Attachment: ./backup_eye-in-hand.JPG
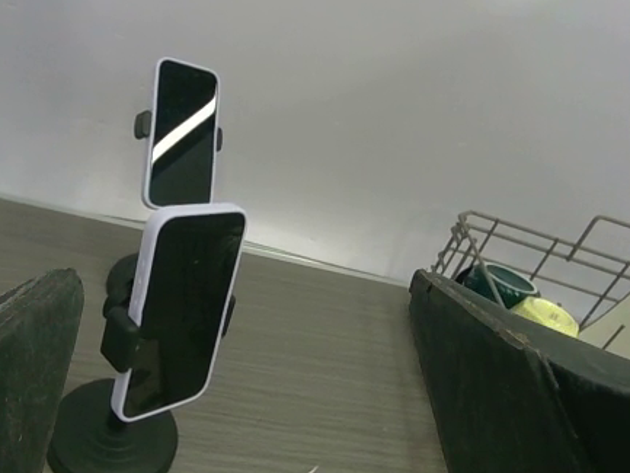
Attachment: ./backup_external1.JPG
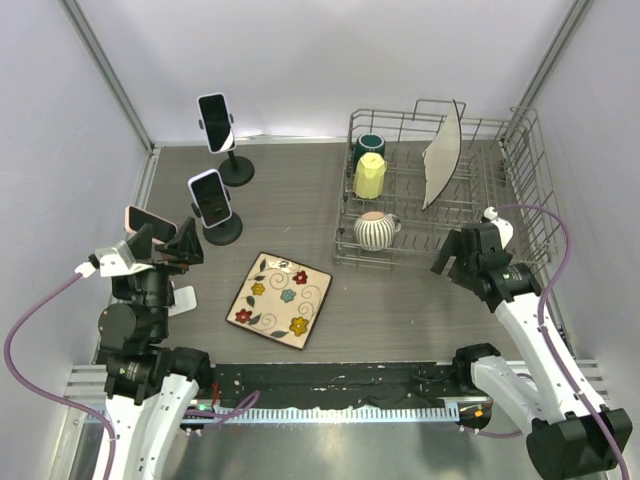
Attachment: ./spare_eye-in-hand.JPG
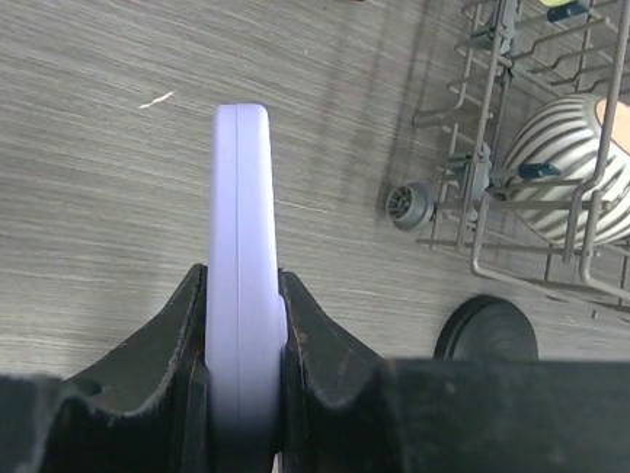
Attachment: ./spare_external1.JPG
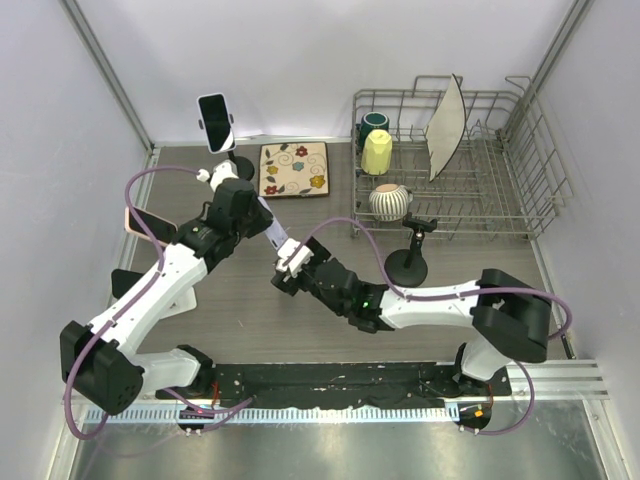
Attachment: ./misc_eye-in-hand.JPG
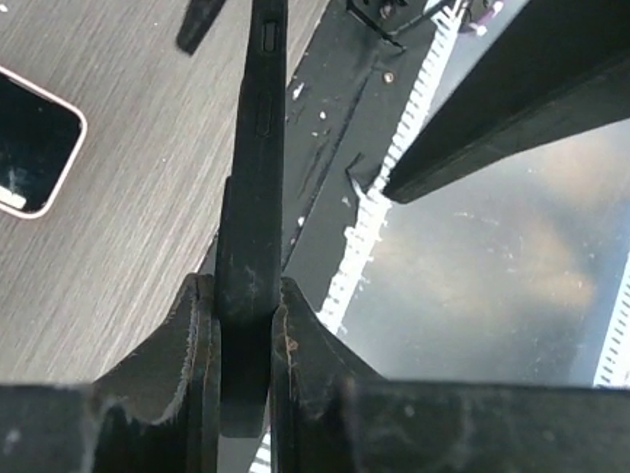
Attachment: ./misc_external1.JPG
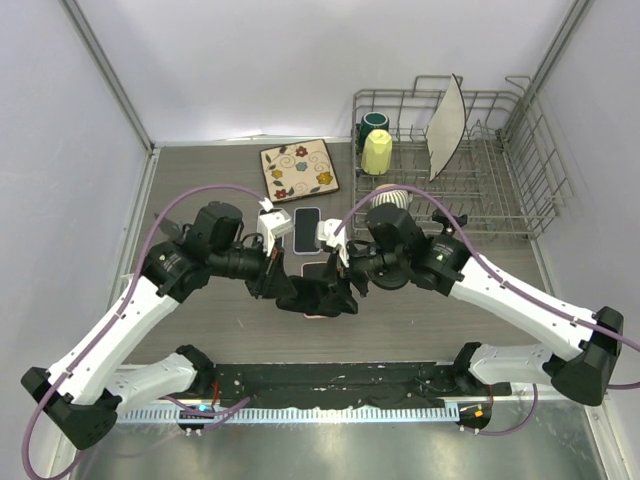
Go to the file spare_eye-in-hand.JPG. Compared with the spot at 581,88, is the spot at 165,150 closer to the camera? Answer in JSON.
{"result": true}
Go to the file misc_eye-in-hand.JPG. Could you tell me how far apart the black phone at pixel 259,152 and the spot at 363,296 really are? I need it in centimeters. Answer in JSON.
{"result_cm": 35.2}
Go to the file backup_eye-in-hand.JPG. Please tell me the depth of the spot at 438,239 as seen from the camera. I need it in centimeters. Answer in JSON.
{"result_cm": 87.3}
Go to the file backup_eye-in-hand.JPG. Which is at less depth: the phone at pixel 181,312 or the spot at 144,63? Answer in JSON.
{"result": "phone at pixel 181,312"}
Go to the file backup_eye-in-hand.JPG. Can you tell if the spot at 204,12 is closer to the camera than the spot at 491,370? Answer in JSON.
{"result": false}
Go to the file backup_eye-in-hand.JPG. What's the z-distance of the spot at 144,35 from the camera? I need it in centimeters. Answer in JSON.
{"result_cm": 64.3}
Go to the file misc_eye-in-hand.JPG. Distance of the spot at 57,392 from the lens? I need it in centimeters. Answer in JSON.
{"result_cm": 3.3}
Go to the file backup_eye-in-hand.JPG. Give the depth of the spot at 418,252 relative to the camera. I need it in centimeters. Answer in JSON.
{"result_cm": 88.2}
